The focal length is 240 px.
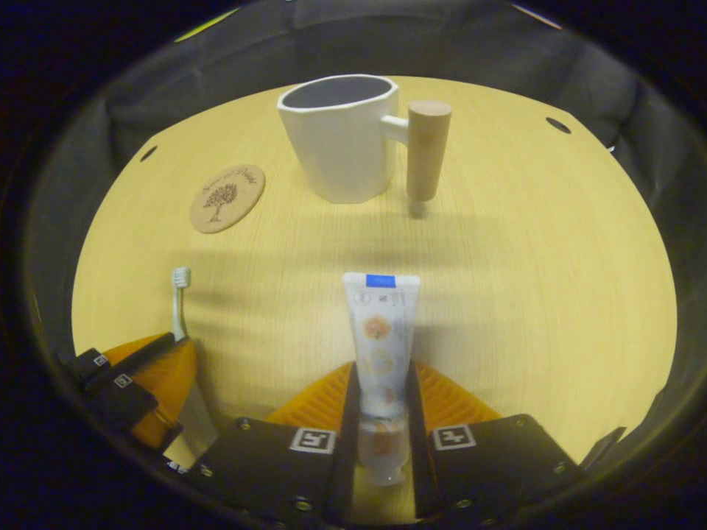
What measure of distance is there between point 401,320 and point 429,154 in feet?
0.365

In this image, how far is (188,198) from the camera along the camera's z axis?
231mm

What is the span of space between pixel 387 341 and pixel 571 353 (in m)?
0.171

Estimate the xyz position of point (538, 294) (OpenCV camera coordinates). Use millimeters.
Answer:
(148, 27, 146)

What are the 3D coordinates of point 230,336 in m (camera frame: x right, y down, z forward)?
(-0.102, 0.064, 0.165)

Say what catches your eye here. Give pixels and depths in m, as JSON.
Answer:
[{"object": "white cup", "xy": [342, 140], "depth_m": 0.134}, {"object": "white toothpaste tube", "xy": [378, 324], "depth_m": 0.120}, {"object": "round cork coaster", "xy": [227, 197], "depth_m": 0.218}]

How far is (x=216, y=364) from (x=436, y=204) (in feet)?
0.795

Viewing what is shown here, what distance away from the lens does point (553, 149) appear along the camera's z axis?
20.3 cm

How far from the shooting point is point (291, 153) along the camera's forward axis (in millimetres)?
233

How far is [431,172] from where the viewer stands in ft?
0.453

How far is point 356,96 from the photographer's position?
0.149m

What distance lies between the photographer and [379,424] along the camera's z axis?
11.9 centimetres

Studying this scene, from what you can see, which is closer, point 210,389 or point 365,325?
point 365,325

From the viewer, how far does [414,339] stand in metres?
0.150

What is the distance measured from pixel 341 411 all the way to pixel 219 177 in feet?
0.947

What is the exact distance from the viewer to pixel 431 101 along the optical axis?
0.097 meters

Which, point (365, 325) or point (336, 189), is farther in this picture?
point (336, 189)

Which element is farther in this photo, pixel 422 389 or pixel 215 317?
pixel 215 317
